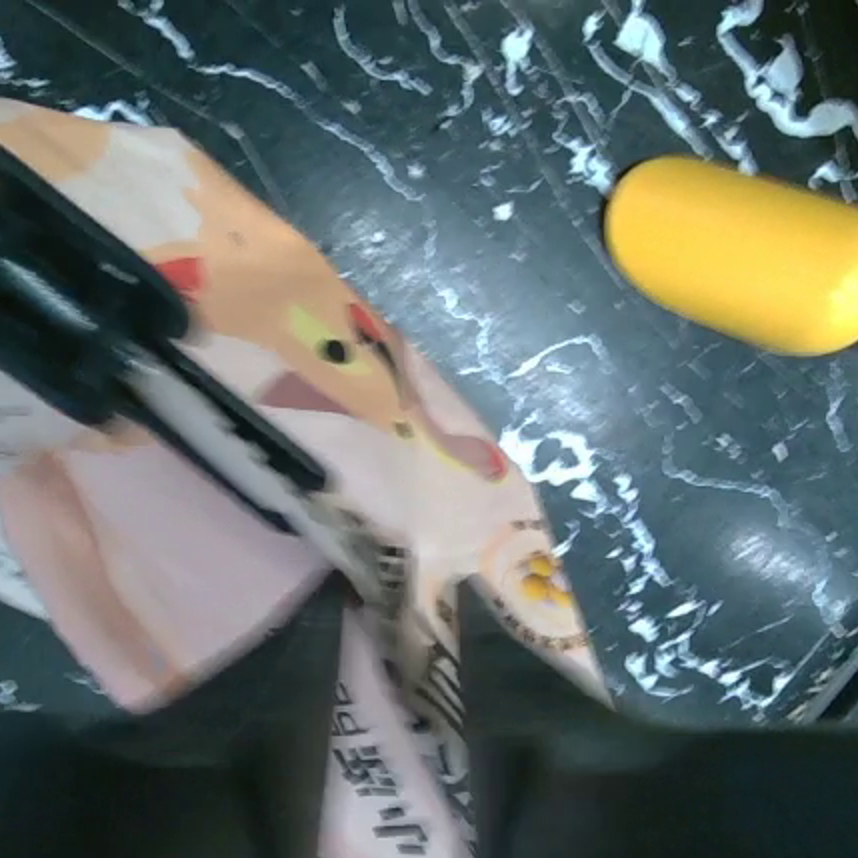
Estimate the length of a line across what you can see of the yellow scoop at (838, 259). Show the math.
True size ≈ 5.5 cm
Edges: (812, 353), (854, 207)
Size in the image = √((854 − 812)² + (353 − 207)²) = 152 px
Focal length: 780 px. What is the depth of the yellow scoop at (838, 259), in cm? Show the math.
Distance = focal length × true size ÷ size in the image = 780 × 5.5 ÷ 152 = 28.2 cm
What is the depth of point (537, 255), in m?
0.30
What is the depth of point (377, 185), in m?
0.28
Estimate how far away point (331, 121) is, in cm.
27.2
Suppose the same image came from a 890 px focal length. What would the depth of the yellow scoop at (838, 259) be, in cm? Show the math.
Distance = focal length × true size ÷ size in the image = 890 × 5.5 ÷ 152 = 32.2 cm
